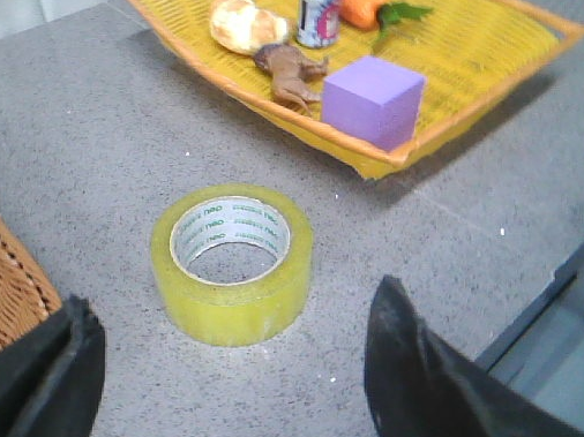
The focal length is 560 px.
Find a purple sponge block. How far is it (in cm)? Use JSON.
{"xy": [373, 95], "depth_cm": 44.3}
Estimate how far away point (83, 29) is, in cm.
70.0
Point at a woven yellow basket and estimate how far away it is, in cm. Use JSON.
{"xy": [483, 40], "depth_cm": 58.4}
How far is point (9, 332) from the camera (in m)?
0.365
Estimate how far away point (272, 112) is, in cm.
45.8
